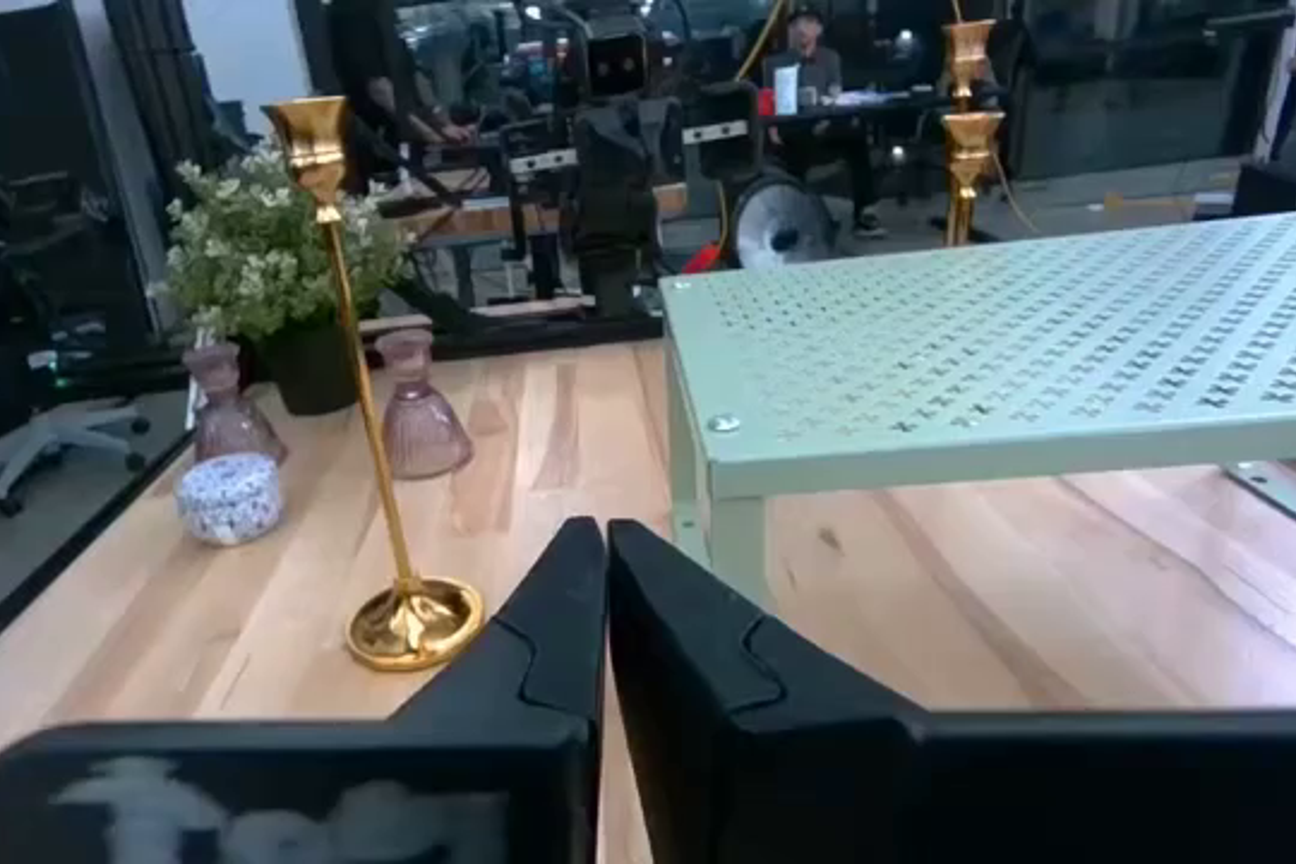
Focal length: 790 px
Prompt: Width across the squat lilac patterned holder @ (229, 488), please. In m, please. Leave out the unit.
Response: 0.06

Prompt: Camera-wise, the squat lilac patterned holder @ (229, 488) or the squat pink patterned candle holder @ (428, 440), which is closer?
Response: squat lilac patterned holder

